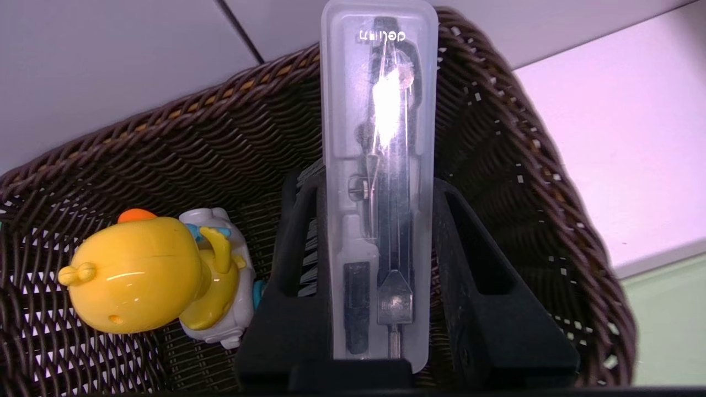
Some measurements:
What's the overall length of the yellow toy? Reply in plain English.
close to 88 millimetres
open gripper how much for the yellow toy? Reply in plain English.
52 millimetres
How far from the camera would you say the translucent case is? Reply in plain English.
Around 131 millimetres.
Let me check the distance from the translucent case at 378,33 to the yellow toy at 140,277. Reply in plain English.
About 137 millimetres apart.
